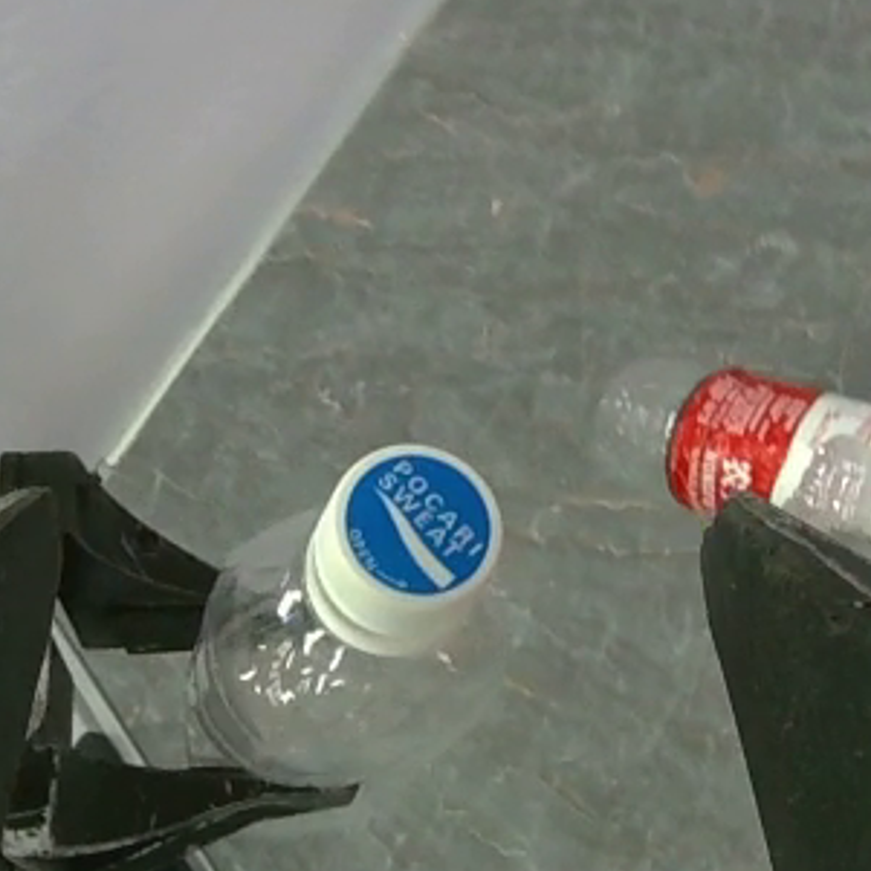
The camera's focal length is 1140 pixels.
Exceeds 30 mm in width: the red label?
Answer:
Yes.
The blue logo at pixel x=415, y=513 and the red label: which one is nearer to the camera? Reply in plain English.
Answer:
Looking at the blue logo at pixel x=415, y=513 and the red label, the camera sits closer to the blue logo.
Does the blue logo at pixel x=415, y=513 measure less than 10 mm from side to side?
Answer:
No.
